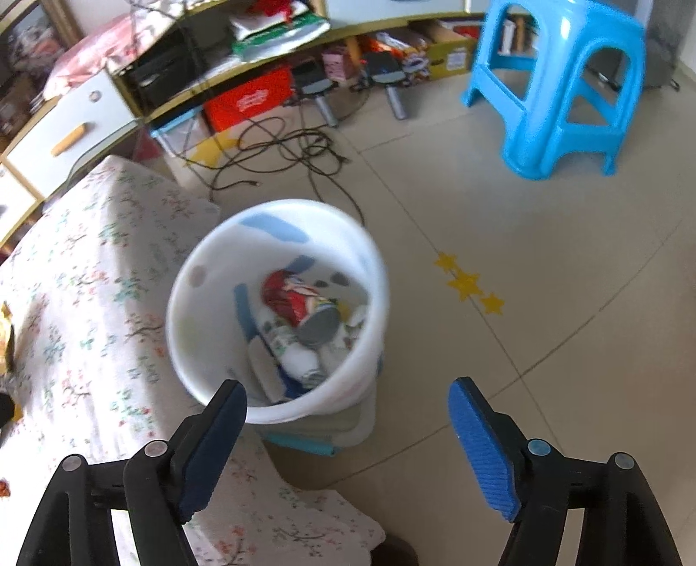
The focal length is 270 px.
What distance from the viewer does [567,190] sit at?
1.758 ft

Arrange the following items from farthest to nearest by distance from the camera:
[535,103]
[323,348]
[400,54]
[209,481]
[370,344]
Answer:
[400,54] → [535,103] → [323,348] → [370,344] → [209,481]

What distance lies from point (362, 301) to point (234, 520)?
0.26 meters

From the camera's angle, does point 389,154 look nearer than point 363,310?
No

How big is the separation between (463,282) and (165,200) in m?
0.51

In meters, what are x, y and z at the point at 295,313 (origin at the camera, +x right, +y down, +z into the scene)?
(-0.053, 0.025, 0.300)

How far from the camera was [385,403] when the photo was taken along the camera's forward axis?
0.44m

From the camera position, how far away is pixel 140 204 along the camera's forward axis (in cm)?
31.4

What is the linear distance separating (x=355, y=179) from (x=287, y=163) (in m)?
0.18

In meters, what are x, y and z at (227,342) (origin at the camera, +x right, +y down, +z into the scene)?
(-0.129, 0.058, 0.301)

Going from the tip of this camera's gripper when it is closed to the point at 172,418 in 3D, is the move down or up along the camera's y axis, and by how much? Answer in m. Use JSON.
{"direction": "down", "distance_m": 0.065}

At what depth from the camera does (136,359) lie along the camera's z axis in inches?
8.21

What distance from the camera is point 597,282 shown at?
0.45 metres

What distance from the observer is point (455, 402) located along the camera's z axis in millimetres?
100

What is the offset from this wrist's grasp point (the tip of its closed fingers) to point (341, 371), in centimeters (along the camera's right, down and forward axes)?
(-0.5, 1.8, 6.3)

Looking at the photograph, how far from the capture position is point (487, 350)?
45.0cm

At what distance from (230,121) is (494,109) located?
2.506 ft

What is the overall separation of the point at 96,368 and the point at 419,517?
1.594ft

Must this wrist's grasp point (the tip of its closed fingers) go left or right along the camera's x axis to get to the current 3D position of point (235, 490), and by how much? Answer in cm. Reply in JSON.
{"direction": "left", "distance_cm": 9.0}

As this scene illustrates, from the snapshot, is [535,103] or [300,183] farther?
[300,183]

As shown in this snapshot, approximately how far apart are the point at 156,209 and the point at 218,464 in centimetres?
38.9

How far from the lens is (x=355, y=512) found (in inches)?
11.95

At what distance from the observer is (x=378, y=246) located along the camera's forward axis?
0.55 m

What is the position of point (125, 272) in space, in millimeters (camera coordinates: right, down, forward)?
(-231, -17, 247)

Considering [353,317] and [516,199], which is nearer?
[353,317]

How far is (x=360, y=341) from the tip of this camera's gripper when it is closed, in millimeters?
71

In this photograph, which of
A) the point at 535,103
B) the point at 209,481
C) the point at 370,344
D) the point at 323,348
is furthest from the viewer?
the point at 535,103
